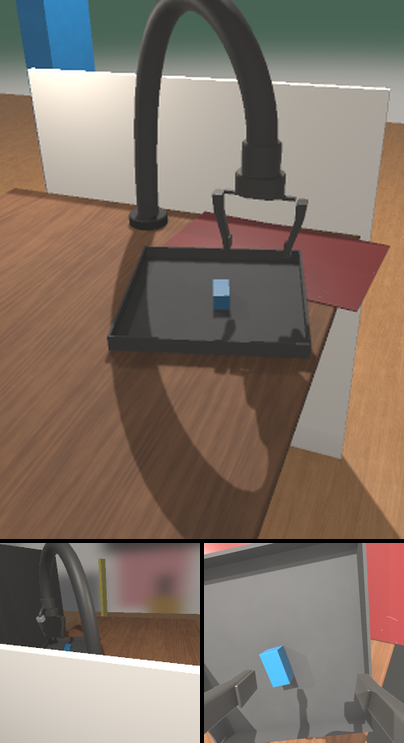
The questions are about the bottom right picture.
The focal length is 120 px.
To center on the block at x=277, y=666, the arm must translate left.
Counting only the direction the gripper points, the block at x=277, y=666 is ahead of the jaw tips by 67mm.
